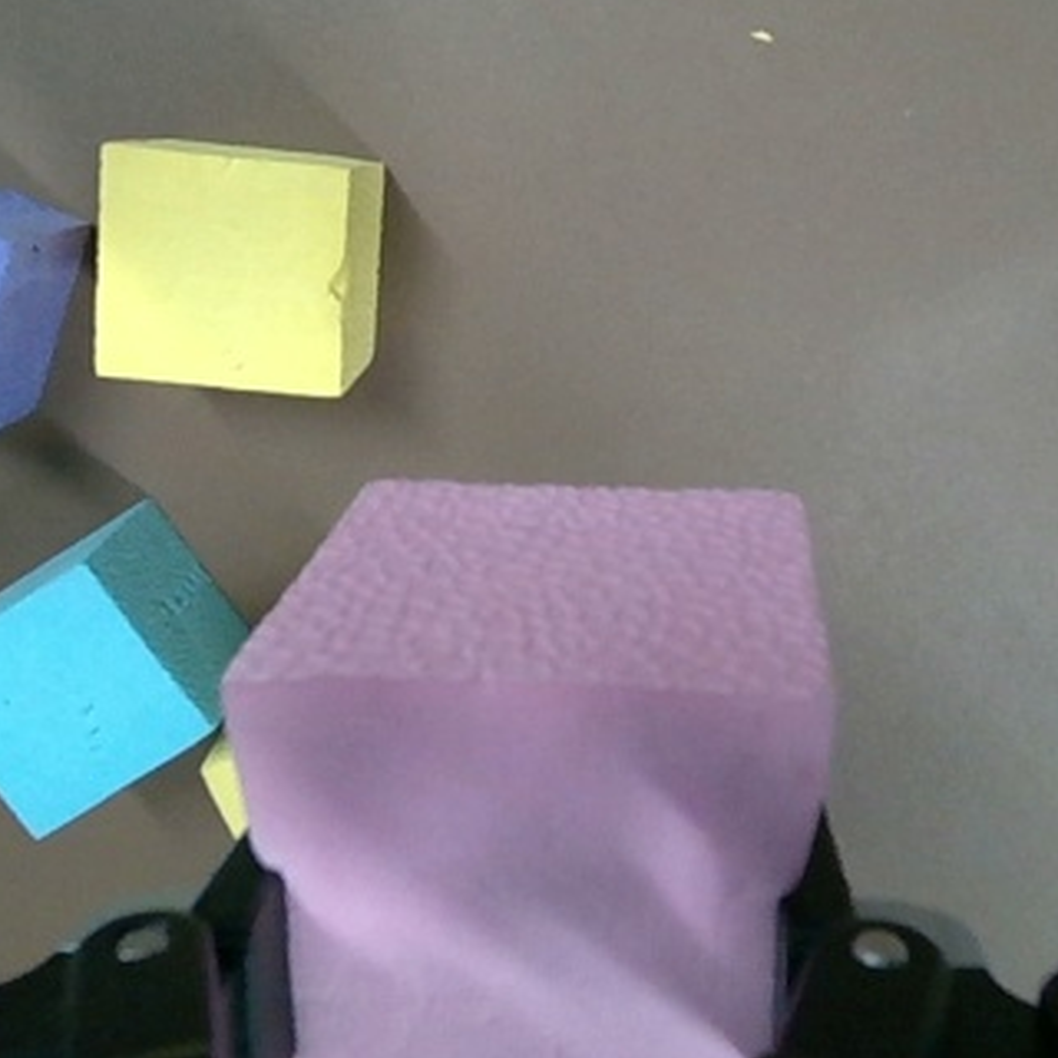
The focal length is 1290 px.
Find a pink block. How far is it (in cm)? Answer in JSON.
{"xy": [533, 709], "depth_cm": 12.0}
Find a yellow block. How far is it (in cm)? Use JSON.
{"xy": [239, 252], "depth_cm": 31.8}
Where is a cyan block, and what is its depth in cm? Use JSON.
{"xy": [77, 682], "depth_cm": 34.1}
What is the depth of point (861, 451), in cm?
39.9
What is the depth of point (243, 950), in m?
0.120
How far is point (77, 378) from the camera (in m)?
0.383
